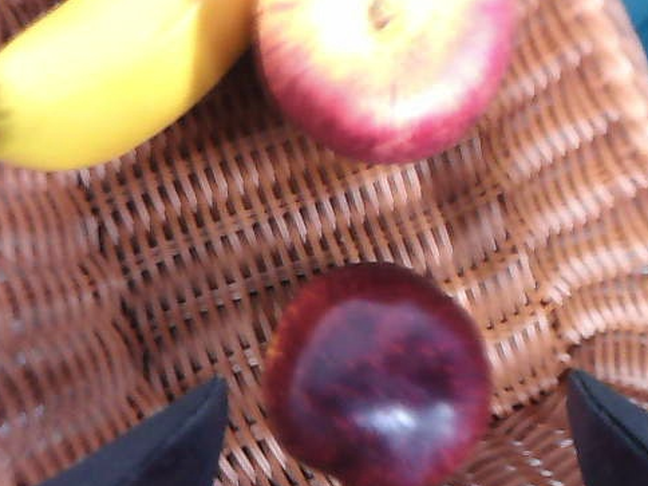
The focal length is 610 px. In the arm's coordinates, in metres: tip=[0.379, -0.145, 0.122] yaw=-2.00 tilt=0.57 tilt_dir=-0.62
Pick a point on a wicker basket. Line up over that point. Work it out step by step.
Wicker basket: at (129, 279)
Where the gripper would land: (393, 388)
Error right in the picture ≈ -0.078 m
Error up in the picture ≈ 0.034 m
Picture right, in the arm's axes = (cos(yaw), sin(yaw)) = (cos(-2.00), sin(-2.00)) = (-0.416, -0.909)
Picture up, in the arm's axes = (-sin(yaw), cos(yaw)) = (0.909, -0.416)
Move = error right * picture right + error up * picture up = -0.078 * (-0.416, -0.909) + 0.034 * (0.909, -0.416) = (0.063, 0.057) m
Target = tip + move = (0.379, -0.145) + (0.063, 0.057) = (0.442, -0.088) m
Length of the move = sqrt(0.063^2 + 0.057^2) = 0.085 m
Lined up before the move (within 0.02 m)? 0.085 >= 0.02, so no
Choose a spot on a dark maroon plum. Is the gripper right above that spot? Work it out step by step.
Dark maroon plum: at (379, 386)
Where the gripper would land: (393, 388)
Error right in the picture ≈ -0.004 m
Error up in the picture ≈ 0.001 m
Picture right, in the arm's axes = (cos(yaw), sin(yaw)) = (cos(-2.00), sin(-2.00)) = (-0.416, -0.909)
Picture up, in the arm's axes = (-sin(yaw), cos(yaw)) = (0.909, -0.416)
Move = error right * picture right + error up * picture up = -0.004 * (-0.416, -0.909) + 0.001 * (0.909, -0.416) = (0.003, 0.003) m
Target = tip + move = (0.379, -0.145) + (0.003, 0.003) = (0.382, -0.142) m
Length of the move = sqrt(0.003^2 + 0.003^2) = 0.004 m
Lined up (within 0.02 m)? 0.004 < 0.02, so yes
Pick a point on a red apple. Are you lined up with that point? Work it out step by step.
Red apple: at (387, 18)
Where the gripper would land: (393, 388)
Error right in the picture ≈ -0.003 m
Error up in the picture ≈ 0.089 m
Picture right, in the arm's axes = (cos(yaw), sin(yaw)) = (cos(-2.00), sin(-2.00)) = (-0.416, -0.909)
Picture up, in the arm's axes = (-sin(yaw), cos(yaw)) = (0.909, -0.416)
Move = error right * picture right + error up * picture up = -0.003 * (-0.416, -0.909) + 0.089 * (0.909, -0.416) = (0.082, -0.034) m
Target = tip + move = (0.379, -0.145) + (0.082, -0.034) = (0.461, -0.179) m
Length of the move = sqrt(0.082^2 + (-0.034)^2) = 0.089 m
Lined up (within 0.02 m)? 0.089 >= 0.02, so no
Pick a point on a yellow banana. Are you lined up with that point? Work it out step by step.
Yellow banana: at (87, 83)
Where the gripper would land: (393, 388)
Error right in the picture ≈ -0.074 m
Error up in the picture ≈ 0.072 m
Picture right, in the arm's axes = (cos(yaw), sin(yaw)) = (cos(-2.00), sin(-2.00)) = (-0.416, -0.909)
Picture up, in the arm's axes = (-sin(yaw), cos(yaw)) = (0.909, -0.416)
Move = error right * picture right + error up * picture up = -0.074 * (-0.416, -0.909) + 0.072 * (0.909, -0.416) = (0.096, 0.037) m
Target = tip + move = (0.379, -0.145) + (0.096, 0.037) = (0.475, -0.108) m
Length of the move = sqrt(0.096^2 + 0.037^2) = 0.103 m
Lined up (within 0.02 m)? 0.103 >= 0.02, so no
